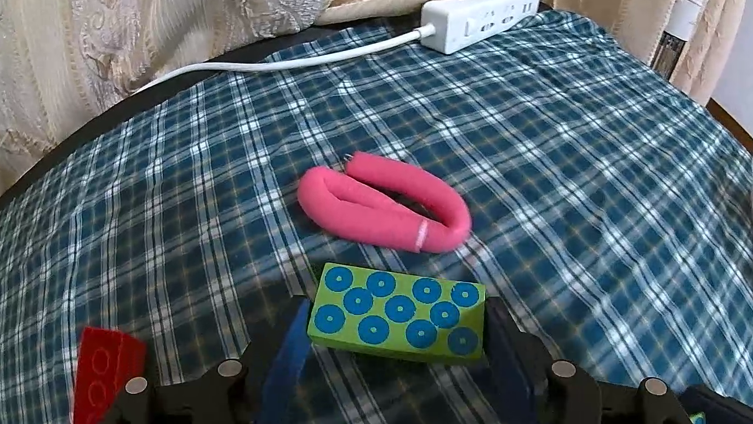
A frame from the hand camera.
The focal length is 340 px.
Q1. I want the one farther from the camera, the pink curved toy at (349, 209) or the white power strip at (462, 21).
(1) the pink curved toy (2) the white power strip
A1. 2

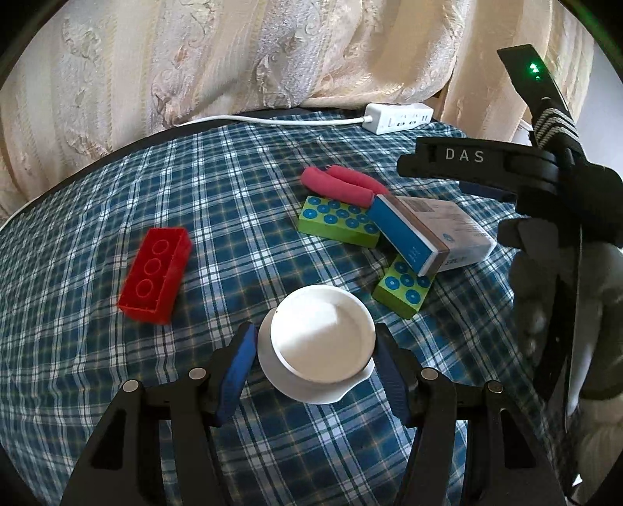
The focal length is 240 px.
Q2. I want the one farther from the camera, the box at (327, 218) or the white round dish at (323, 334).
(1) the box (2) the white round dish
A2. 1

